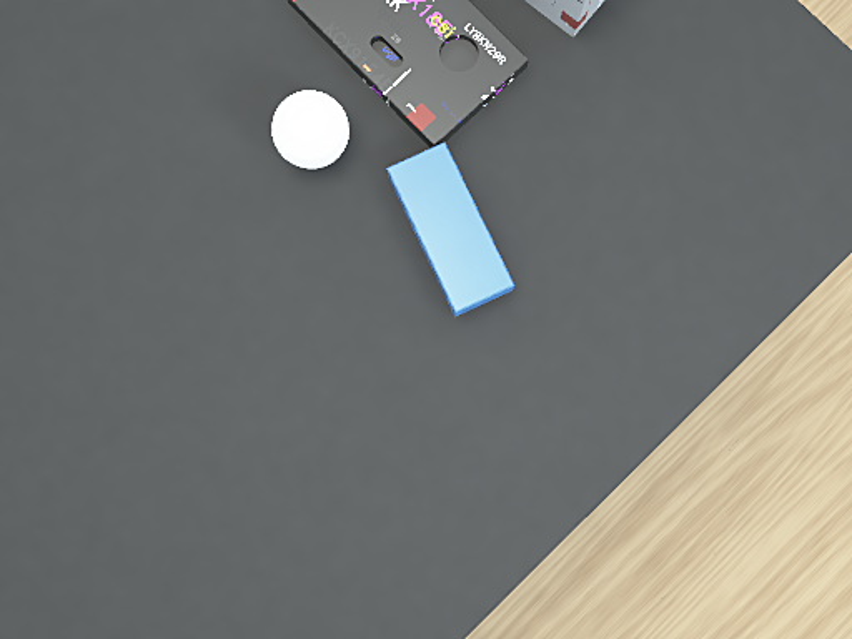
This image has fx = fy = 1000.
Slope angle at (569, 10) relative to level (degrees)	90
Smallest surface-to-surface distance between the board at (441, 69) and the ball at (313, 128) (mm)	26
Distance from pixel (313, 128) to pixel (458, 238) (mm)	98
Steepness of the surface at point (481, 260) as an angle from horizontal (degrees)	0
